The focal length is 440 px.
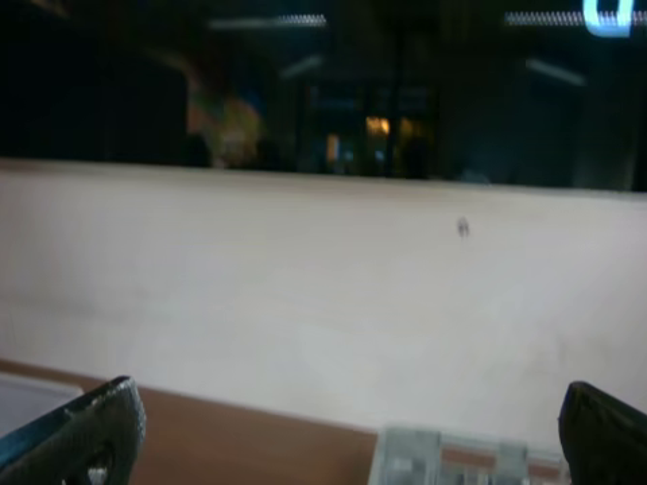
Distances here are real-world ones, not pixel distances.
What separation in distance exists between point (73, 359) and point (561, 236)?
2.820ft

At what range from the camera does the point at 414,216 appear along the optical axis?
0.64 metres

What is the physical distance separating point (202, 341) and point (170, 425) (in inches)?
5.37

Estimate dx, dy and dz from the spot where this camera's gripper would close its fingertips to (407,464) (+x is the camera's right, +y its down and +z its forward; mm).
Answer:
(94, 225, 411)

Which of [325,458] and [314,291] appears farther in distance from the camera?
[314,291]

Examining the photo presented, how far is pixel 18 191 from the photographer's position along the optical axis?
0.83 metres

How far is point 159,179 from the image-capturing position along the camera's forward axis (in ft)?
2.45

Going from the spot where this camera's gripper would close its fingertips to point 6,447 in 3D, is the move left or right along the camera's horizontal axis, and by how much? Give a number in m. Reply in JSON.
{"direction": "left", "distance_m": 0.051}

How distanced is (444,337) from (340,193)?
0.872 feet

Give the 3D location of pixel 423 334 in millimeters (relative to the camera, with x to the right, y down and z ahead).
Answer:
(151, 139, 650)

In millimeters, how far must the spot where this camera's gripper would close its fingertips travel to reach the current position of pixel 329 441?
625

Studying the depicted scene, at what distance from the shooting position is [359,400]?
68.9 centimetres

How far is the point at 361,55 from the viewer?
0.67 meters

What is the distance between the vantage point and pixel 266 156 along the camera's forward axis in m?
0.72

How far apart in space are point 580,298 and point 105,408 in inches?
25.19

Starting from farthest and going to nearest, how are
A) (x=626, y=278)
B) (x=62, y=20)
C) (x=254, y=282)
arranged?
(x=62, y=20) → (x=254, y=282) → (x=626, y=278)

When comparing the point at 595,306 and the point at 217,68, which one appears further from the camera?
the point at 217,68

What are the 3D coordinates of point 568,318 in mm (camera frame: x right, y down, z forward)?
(343, 107, 591)

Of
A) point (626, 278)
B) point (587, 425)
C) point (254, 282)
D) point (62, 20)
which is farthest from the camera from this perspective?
point (62, 20)

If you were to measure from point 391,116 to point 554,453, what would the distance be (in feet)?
1.61

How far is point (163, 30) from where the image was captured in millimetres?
749

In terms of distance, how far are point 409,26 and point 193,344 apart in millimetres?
618

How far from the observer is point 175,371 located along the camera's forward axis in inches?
30.59

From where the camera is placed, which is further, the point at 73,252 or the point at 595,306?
the point at 73,252

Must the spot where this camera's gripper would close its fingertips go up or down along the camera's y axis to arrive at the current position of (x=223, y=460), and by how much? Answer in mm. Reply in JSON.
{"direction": "down", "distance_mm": 262}

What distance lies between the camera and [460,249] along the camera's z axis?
2.044 ft

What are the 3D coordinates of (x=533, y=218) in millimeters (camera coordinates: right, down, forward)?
(292, -33, 592)
